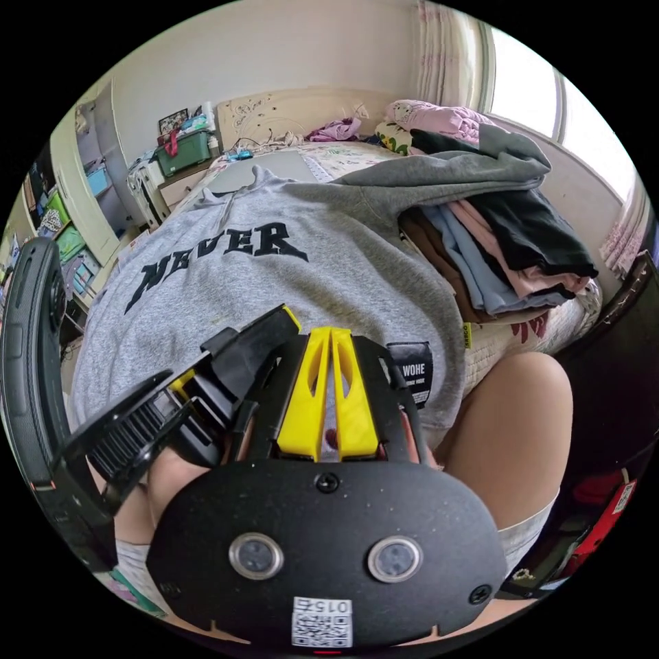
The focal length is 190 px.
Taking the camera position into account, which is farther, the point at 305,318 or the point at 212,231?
the point at 212,231

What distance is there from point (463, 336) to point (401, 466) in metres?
0.218

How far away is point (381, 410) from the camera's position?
0.230 feet

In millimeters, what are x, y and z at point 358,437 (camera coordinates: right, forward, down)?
(10, 62, 36)

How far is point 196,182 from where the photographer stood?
1.112 meters

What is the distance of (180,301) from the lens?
0.228 metres

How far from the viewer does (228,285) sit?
0.767 ft

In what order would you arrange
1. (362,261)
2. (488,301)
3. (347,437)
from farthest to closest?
1. (362,261)
2. (488,301)
3. (347,437)

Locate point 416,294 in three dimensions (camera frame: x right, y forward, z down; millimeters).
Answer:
(113, 239, -54)

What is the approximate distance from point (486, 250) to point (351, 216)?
252 mm

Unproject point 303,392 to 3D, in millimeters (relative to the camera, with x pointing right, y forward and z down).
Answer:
(-12, 78, 24)

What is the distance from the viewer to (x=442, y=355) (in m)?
0.216

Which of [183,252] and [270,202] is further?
[270,202]

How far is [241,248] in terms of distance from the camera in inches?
11.61

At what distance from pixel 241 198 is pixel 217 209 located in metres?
0.074

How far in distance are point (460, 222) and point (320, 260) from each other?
24.0cm

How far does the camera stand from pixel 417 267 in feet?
0.786

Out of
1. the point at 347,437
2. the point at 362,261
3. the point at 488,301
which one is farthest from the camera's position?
the point at 362,261

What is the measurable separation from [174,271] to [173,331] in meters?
0.162

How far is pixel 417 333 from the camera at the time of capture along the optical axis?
221mm

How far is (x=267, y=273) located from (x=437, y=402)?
288mm

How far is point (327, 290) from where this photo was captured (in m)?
0.231

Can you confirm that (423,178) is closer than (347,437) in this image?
No
